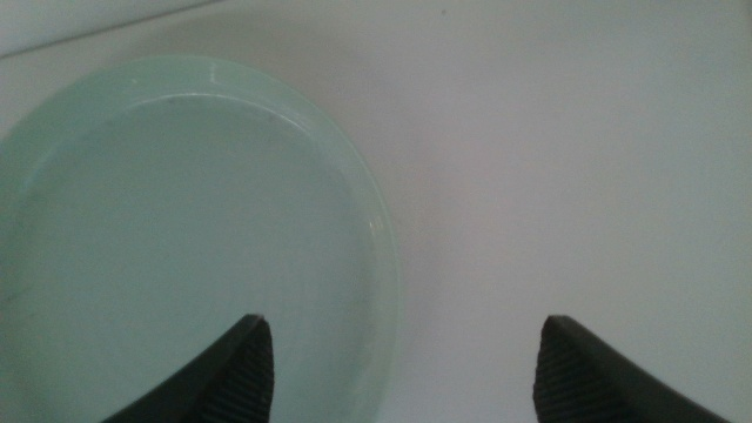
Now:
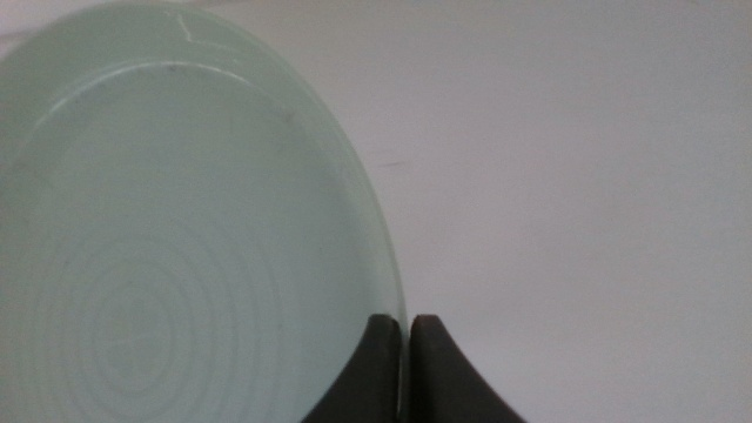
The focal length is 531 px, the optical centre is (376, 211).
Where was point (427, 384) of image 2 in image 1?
on the gripper
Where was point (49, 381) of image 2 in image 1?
out of view
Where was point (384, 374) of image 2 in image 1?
on the gripper
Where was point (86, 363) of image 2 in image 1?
out of view
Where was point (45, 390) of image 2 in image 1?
out of view
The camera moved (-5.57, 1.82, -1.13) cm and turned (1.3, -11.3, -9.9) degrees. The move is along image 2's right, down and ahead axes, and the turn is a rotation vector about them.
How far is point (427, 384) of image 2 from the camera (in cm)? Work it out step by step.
Match in image 1: it moves with the camera, so can't triangulate
Depth: about 9.0 cm
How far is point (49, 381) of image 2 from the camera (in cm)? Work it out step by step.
Match in image 1: out of view, so can't triangulate
Depth: about 17.6 cm
